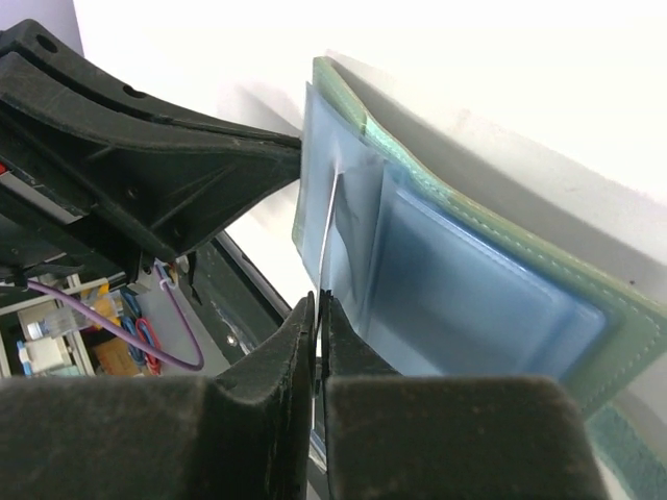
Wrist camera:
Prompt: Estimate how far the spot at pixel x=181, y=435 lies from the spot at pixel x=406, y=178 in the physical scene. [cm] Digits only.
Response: 12.8

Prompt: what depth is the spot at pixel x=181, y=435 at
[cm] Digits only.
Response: 3.2

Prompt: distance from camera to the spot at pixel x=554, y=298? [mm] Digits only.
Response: 119

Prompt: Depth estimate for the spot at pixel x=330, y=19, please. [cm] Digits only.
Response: 16.6

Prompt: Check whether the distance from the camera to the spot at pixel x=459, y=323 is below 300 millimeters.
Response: yes

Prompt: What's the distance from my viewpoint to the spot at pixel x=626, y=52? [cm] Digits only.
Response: 9.5

